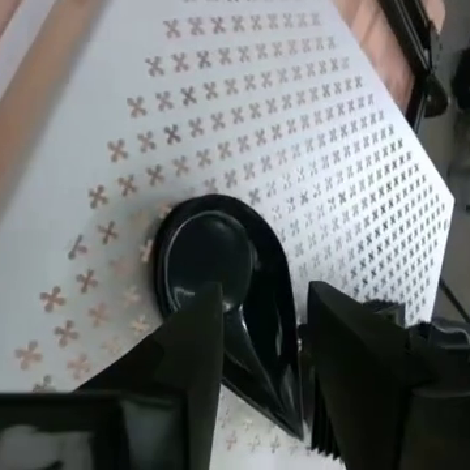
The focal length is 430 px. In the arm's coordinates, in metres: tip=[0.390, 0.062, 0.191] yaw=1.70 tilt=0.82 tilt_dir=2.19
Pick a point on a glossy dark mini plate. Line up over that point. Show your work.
Glossy dark mini plate: at (217, 243)
Where the gripper would land: (170, 286)
Error right in the image ≈ 0.018 m
Error up in the image ≈ 0.015 m
Image right, in the arm's axes = (cos(yaw), sin(yaw)) = (cos(1.70), sin(1.70)) = (-0.129, 0.992)
Image up, in the arm's axes = (-sin(yaw), cos(yaw)) = (-0.992, -0.129)
Move = error right × image right + error up × image up = 0.018 × (-0.129, 0.992) + 0.015 × (-0.992, -0.129) = (-0.017, 0.016) m
New position = tip + move = (0.390, 0.062) + (-0.017, 0.016) = (0.373, 0.078) m
Distance to move = √((-0.017)² + 0.016²) = 0.023 m
Lined up before the move (within 0.02 m)? 0.023 ≥ 0.02, so no
